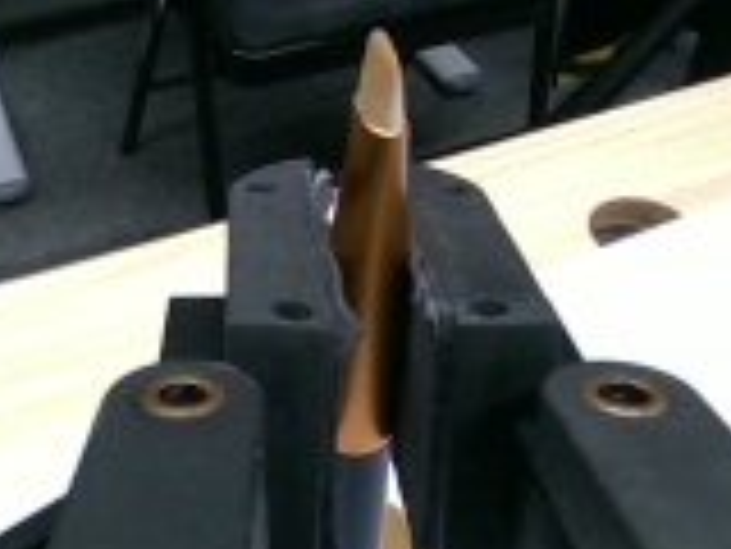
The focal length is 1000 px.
The z-distance from the camera to point x=422, y=304 is 8.9cm.
The z-distance from the camera to point x=367, y=203 is 9.6cm.
Point x=550, y=436 has a depth from the camera of 7.5cm.
The z-distance from the camera to point x=294, y=112 is 155.6cm.
In this image, the depth of point x=664, y=29 is roughly 147.4cm.
Relative to the camera, point x=523, y=500 sits at a depth of 8.5cm.
